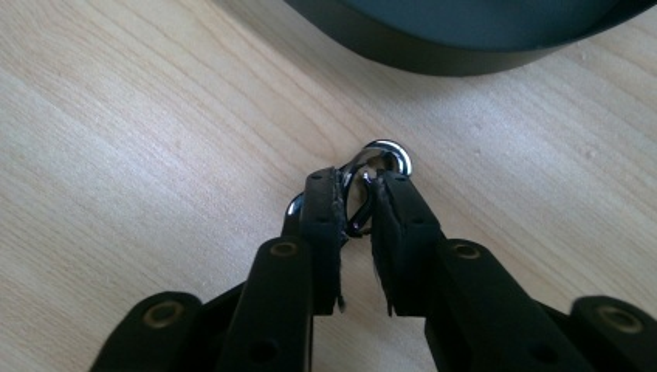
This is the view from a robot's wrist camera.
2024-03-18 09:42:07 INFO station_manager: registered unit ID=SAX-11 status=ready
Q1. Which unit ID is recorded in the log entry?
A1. The recorded unit ID is SAX-11.

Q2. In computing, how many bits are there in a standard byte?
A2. Eight bits

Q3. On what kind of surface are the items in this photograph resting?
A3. The items are resting on a light surface with a wood-grain pattern.

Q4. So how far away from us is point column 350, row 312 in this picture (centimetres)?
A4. 12.2 centimeters

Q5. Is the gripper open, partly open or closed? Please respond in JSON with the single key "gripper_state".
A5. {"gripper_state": "partly open"}

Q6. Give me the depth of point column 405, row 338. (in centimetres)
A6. 12.4 centimeters

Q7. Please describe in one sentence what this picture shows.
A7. The picture shows a black two-fingered gripper positioned around a small, shiny, curved metal object, with part of a dark, round-edged container visible at the top.

